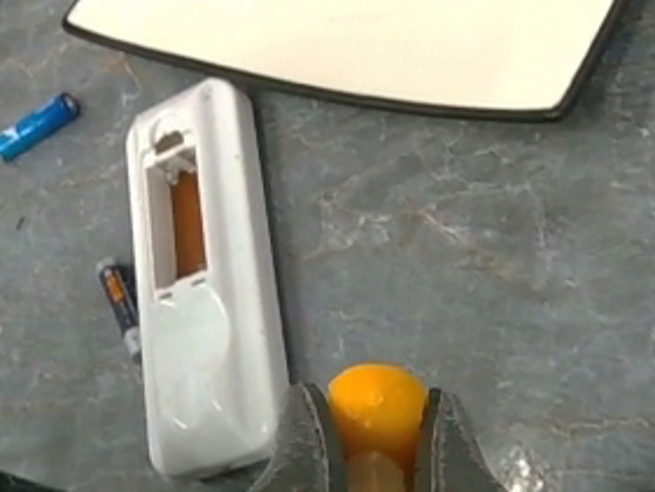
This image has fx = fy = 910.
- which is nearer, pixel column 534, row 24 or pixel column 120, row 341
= pixel column 534, row 24
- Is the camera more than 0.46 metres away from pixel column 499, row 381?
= no
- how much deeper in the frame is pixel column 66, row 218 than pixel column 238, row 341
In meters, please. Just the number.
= 0.089
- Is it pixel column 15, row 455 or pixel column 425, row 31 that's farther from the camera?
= pixel column 15, row 455
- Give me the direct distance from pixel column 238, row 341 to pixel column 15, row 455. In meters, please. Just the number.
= 0.119
